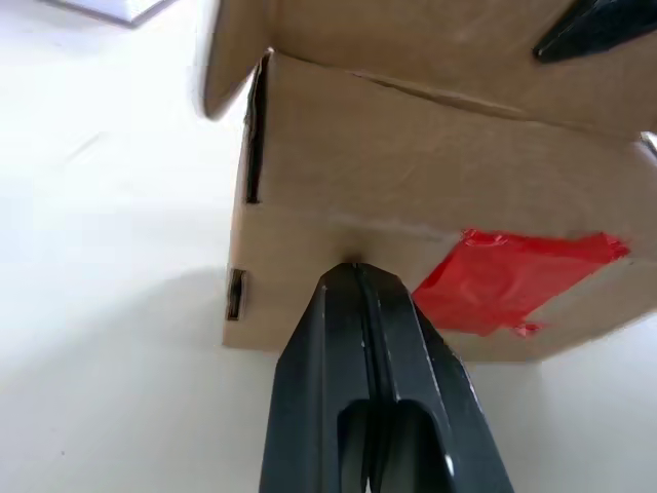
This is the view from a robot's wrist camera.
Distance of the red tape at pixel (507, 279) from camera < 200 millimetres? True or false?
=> True
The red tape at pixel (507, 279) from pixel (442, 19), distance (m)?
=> ~0.068 metres
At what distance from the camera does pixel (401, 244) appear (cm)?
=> ~8.9 centimetres
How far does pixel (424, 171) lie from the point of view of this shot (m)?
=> ~0.094 metres
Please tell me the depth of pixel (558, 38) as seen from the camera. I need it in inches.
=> ~3.9 inches
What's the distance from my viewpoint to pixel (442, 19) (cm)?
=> ~10.0 centimetres
